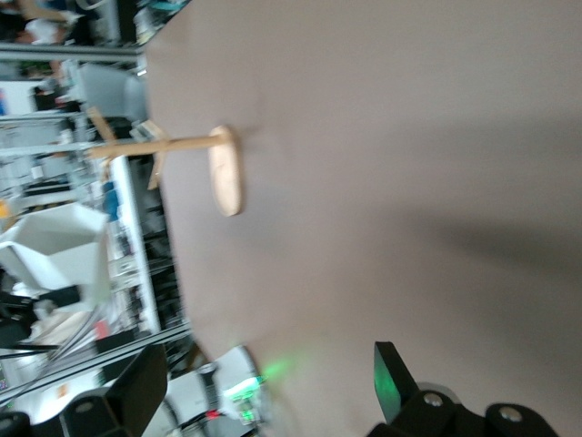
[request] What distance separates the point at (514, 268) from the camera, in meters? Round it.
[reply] 0.35 meters
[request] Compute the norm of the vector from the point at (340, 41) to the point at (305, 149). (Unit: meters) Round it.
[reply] 0.18 meters
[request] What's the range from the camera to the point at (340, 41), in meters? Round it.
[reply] 0.48 meters
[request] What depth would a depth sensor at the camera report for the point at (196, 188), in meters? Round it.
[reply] 1.16 meters
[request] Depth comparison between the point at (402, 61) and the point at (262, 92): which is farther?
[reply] the point at (262, 92)
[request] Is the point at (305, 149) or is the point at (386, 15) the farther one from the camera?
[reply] the point at (305, 149)
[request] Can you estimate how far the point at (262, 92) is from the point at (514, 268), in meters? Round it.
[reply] 0.52 meters
